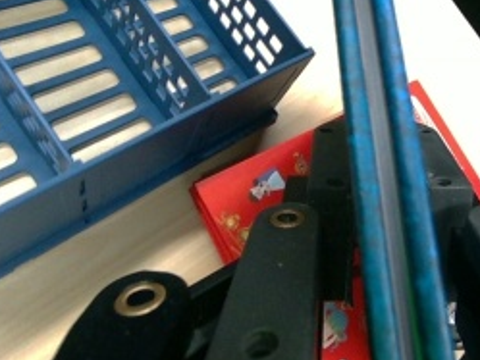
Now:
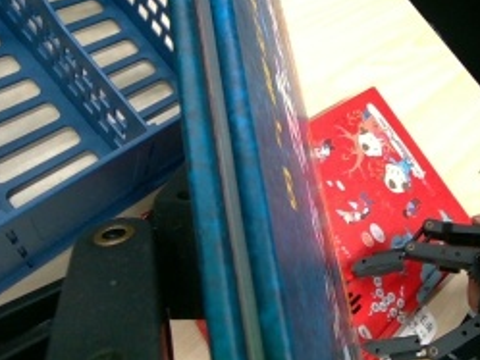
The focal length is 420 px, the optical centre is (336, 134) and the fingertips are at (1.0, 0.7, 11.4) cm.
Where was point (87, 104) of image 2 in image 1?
[147, 72]
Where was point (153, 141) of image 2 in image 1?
[214, 110]
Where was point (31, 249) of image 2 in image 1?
[91, 205]
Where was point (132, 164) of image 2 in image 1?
[189, 133]
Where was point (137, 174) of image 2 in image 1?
[191, 143]
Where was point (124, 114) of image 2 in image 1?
[187, 82]
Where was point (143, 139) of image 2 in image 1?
[206, 106]
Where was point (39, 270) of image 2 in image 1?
[93, 227]
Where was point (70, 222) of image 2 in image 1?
[124, 184]
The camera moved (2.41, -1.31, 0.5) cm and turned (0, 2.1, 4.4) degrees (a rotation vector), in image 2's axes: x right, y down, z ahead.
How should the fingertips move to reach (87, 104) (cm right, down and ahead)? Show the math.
In image 1: (147, 72)
Lens distortion: small
Corrected for the turn = (147, 72) rotated by (0, -2.1, -4.4) degrees = (124, 86)
Parallax in x = 124 - 87 = 37 px
Pixels from centre = 124 - 336 = -212 px
Depth = (focal length * move right - pixels from centre * move ahead) / parallax = (420 * 2.41 - (-212) * 0.5) / 37 = (1012.2 - (-106)) / 37 = 1118.2 / 37 = 30.2 cm
Right of the camera = (x - centre x) * depth / focal length = (87 - 336) * 30.2 / 420 = -17.9 cm
Down from the camera = (y - centre y) * depth / focal length = (104 - 134) * 30.2 / 420 = -2.2 cm
Offset = (right, down, depth) - fingertips = (-17.9, -2.2, 30.2) - (1.0, 0.7, 11.4) = (-18.9, -2.9, 18.8) cm
Would closing now pinch that exact spot? no
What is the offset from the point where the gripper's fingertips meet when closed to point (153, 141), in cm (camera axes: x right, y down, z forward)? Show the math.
In image 1: (214, 110)
Lens distortion: small
Corrected for the turn = (214, 110) rotated by (0, -2.1, -4.4) degrees = (196, 120)
Parallax in x = 196 - 153 = 43 px
Pixels from centre = 196 - 336 = -140 px
Depth = (focal length * move right - pixels from centre * move ahead) / parallax = (420 * 2.41 - (-140) * 0.5) / 43 = (1012.2 - (-70)) / 43 = 1082.2 / 43 = 25.2 cm
Right of the camera = (x - centre x) * depth / focal length = (153 - 336) * 25.2 / 420 = -11.0 cm
Down from the camera = (y - centre y) * depth / focal length = (141 - 134) * 25.2 / 420 = 0.4 cm
Offset = (right, down, depth) - fingertips = (-11.0, 0.4, 25.2) - (1.0, 0.7, 11.4) = (-12.0, -0.3, 13.8) cm
Would closing now pinch that exact spot? no
